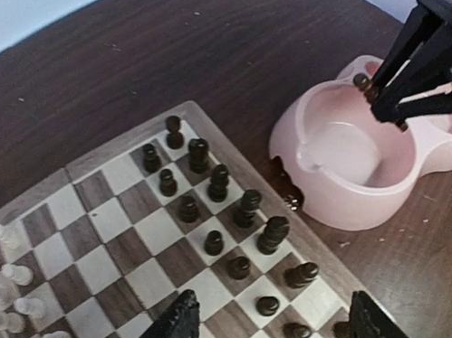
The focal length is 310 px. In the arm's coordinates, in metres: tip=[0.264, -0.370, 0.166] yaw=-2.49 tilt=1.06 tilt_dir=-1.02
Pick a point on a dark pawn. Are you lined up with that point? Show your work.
Dark pawn: pixel (176, 140)
Spot straight below the gripper: (242, 324)
Gap right in the image ≈ -0.067 m
Gap up in the image ≈ 0.146 m
Image right, in the arm's axes = (cos(yaw), sin(yaw)) = (cos(-2.49), sin(-2.49)) = (-0.795, -0.606)
Image up, in the arm's axes = (-sin(yaw), cos(yaw)) = (0.606, -0.795)
Move = gap right × image right + gap up × image up = -0.067 × (-0.795, -0.606) + 0.146 × (0.606, -0.795) = (0.142, -0.075) m
Goal = tip + move = (0.264, -0.370) + (0.142, -0.075) = (0.406, -0.445) m
Length of the move = √(0.142² + (-0.075)²) = 0.161 m
Lined up (within 0.02 m)? 0.161 ≥ 0.02, so no
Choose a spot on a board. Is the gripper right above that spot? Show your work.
Board: pixel (111, 255)
Spot straight below the gripper: (242, 324)
Gap right in the image ≈ -0.103 m
Gap up in the image ≈ 0.040 m
Image right, in the arm's axes = (cos(yaw), sin(yaw)) = (cos(-2.49), sin(-2.49)) = (-0.795, -0.606)
Image up, in the arm's axes = (-sin(yaw), cos(yaw)) = (0.606, -0.795)
Move = gap right × image right + gap up × image up = -0.103 × (-0.795, -0.606) + 0.040 × (0.606, -0.795) = (0.106, 0.031) m
Goal = tip + move = (0.264, -0.370) + (0.106, 0.031) = (0.370, -0.339) m
Length of the move = √(0.106² + 0.031²) = 0.110 m
Lined up (within 0.02 m)? 0.110 ≥ 0.02, so no
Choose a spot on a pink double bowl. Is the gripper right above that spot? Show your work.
Pink double bowl: pixel (357, 167)
Spot straight below the gripper: (242, 324)
Gap right in the image ≈ 0.117 m
Gap up in the image ≈ 0.160 m
Image right, in the arm's axes = (cos(yaw), sin(yaw)) = (cos(-2.49), sin(-2.49)) = (-0.795, -0.606)
Image up, in the arm's axes = (-sin(yaw), cos(yaw)) = (0.606, -0.795)
Move = gap right × image right + gap up × image up = 0.117 × (-0.795, -0.606) + 0.160 × (0.606, -0.795) = (0.004, -0.198) m
Goal = tip + move = (0.264, -0.370) + (0.004, -0.198) = (0.268, -0.568) m
Length of the move = √(0.004² + (-0.198)²) = 0.198 m
Lined up (within 0.02 m)? 0.198 ≥ 0.02, so no
